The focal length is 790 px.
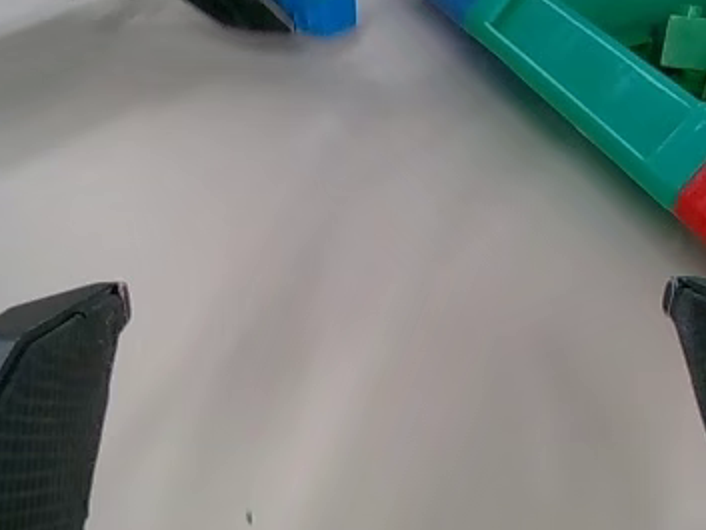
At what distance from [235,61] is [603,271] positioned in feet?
0.585

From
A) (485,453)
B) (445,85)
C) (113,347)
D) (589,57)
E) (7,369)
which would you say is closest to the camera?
(7,369)

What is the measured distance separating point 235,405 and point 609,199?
13.9cm

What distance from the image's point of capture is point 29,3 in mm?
369

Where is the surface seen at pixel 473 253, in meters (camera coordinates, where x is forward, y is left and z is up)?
(0.241, -0.036, 0.004)

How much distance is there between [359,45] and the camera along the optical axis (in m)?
0.338

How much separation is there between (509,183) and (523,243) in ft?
0.098

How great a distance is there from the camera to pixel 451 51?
33.2cm

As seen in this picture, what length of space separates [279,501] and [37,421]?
11.3cm

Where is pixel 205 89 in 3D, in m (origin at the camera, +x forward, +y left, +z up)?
(0.312, 0.059, 0.070)

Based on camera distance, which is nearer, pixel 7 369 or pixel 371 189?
pixel 7 369

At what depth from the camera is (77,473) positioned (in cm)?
8.5

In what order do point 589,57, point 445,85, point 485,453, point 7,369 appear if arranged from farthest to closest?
point 445,85 > point 589,57 > point 485,453 > point 7,369

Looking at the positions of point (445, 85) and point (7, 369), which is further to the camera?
point (445, 85)

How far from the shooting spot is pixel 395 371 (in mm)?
208

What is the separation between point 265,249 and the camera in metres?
0.245

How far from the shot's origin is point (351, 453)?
19.0cm

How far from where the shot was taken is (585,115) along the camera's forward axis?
24.5cm

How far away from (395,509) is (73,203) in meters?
0.152

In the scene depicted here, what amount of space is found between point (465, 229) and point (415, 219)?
16 mm

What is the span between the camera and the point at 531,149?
0.916 ft

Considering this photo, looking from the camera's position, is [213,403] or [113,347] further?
[213,403]

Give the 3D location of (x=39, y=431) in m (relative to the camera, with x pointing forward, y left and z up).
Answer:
(0.076, 0.030, -0.016)
